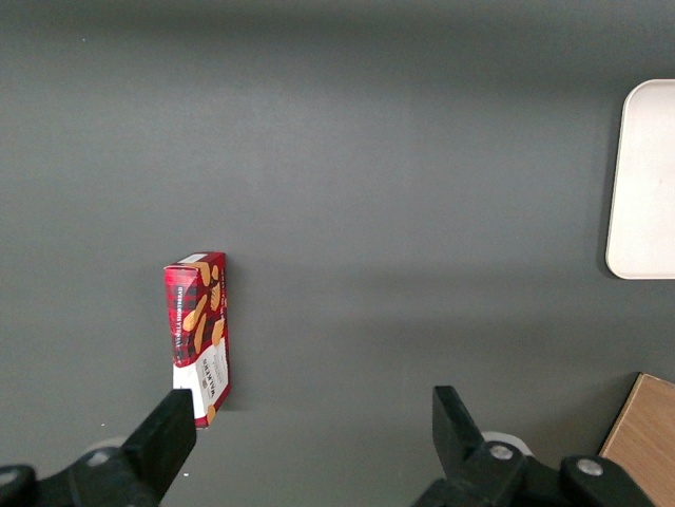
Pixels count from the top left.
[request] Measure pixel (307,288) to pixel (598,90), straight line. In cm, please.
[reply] The distance is about 45.4 centimeters.
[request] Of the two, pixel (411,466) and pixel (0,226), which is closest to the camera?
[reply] Pixel (0,226) is closer to the camera.
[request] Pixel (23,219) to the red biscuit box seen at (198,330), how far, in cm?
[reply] Looks like 28.8 centimeters.
